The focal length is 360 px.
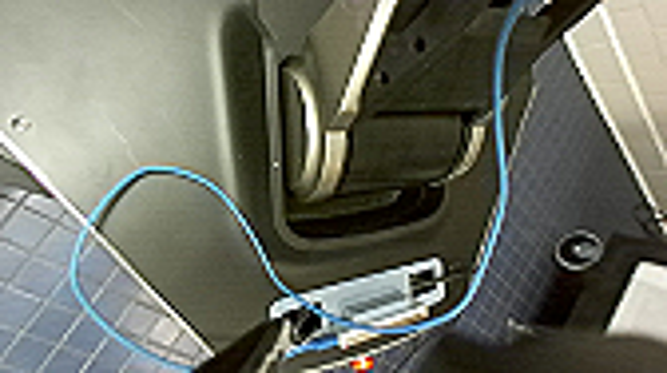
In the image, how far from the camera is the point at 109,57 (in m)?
0.27

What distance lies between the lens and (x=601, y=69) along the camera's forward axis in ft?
3.43

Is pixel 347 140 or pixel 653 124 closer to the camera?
pixel 347 140

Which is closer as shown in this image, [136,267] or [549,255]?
[136,267]

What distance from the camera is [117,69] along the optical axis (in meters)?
0.27

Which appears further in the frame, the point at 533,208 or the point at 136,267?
the point at 533,208

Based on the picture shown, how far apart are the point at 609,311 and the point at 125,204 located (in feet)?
3.75

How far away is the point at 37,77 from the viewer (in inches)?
9.89

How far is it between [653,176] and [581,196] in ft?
1.19

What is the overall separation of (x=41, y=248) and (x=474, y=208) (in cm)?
60.2

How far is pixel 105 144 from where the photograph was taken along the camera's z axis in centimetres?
26.9

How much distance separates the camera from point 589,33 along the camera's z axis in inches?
38.42

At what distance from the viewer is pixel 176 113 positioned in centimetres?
29.1

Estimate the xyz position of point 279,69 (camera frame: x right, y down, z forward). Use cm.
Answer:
(-4.0, -10.4, 29.2)

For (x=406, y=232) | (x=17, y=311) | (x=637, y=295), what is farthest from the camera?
(x=637, y=295)

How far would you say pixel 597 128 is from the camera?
3.919 feet

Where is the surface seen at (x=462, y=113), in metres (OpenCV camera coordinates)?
(0.117, -0.072, 0.309)

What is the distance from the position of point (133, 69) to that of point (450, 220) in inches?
14.30

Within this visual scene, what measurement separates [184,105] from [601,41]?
1162mm

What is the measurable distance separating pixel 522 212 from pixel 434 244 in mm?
771

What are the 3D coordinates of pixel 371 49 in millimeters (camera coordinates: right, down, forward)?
(27, -92, 224)

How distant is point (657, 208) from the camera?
1448 millimetres

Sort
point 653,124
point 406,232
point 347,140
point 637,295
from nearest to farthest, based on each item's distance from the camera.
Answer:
point 347,140 → point 406,232 → point 637,295 → point 653,124
